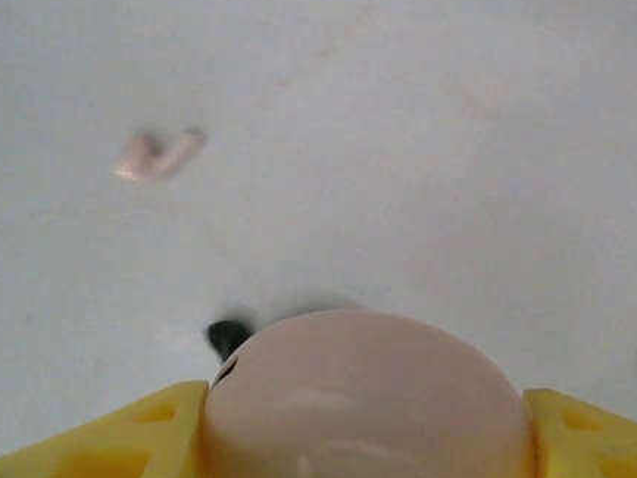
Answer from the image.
Does the table @ [486, 8] sit beyond the 8.4 centimetres mark from the camera? True or false?
Answer: true
Ranking the pink round case @ [365, 397] and the point at [402, 66] by distance from the camera, which comes out farther?
Answer: the point at [402, 66]
Measure the point at [402, 66] to the pink round case @ [365, 397], straight line. Use cm.
Answer: 14.4 centimetres
Which is closer: the point at [175, 269], the point at [433, 203]?
Answer: the point at [433, 203]
How much distance lies between the point at [175, 269] and the table @ [486, 8], point to point, in cm?
Answer: 14.7 centimetres
